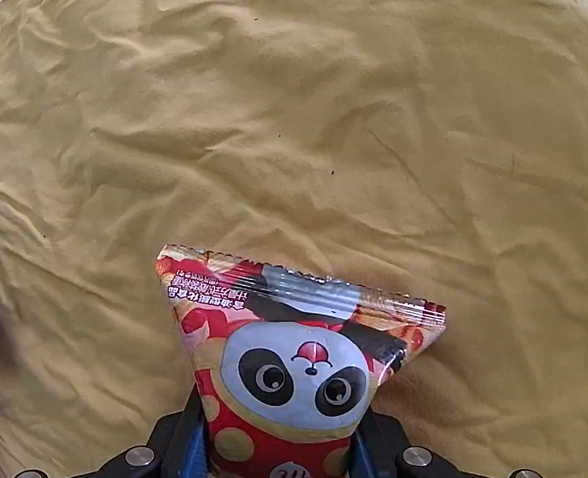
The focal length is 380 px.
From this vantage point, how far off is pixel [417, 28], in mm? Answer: 136
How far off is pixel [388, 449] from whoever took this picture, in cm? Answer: 7.9
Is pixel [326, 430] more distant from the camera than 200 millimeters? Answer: no
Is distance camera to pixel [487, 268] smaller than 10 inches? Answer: yes
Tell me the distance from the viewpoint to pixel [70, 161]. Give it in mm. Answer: 169
